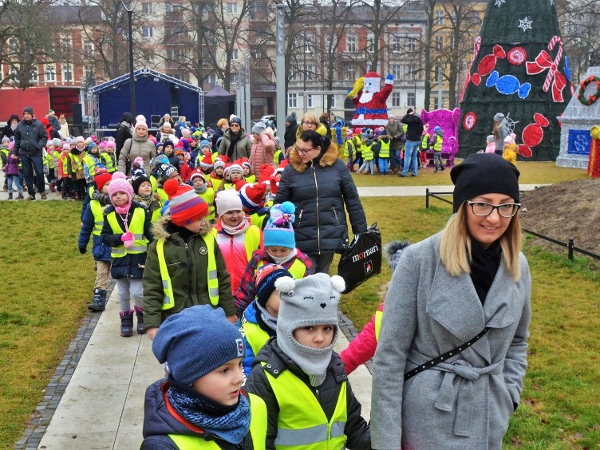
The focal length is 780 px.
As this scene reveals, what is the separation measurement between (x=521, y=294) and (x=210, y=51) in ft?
200

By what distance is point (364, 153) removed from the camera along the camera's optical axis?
80.8ft

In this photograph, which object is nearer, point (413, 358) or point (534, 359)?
point (413, 358)

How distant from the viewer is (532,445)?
521 centimetres

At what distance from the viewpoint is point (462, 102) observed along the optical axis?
28.2 m

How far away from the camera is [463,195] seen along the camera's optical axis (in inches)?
117

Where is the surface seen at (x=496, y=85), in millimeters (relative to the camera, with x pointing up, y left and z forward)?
(4801, -6782, 26906)

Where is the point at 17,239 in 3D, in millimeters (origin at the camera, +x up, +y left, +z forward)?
(-264, 5035, 13930)

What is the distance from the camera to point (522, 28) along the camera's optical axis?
2645cm

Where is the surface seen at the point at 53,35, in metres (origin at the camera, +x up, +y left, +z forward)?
(12.33, 16.07, 50.78)

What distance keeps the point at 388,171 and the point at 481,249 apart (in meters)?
21.9

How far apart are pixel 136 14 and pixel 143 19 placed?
37.6 feet

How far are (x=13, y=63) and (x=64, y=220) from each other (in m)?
27.9

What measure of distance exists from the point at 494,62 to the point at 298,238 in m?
21.6

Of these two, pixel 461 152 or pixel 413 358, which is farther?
pixel 461 152

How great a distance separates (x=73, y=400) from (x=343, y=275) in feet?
8.20

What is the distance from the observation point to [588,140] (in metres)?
24.6

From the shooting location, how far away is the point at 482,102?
1072 inches

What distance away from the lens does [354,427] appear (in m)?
3.54

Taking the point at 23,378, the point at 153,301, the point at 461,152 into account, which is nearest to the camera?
the point at 153,301

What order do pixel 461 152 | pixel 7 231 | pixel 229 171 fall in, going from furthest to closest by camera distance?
pixel 461 152 > pixel 7 231 > pixel 229 171

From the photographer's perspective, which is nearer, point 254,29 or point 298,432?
point 298,432

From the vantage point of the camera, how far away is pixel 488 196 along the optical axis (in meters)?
2.93
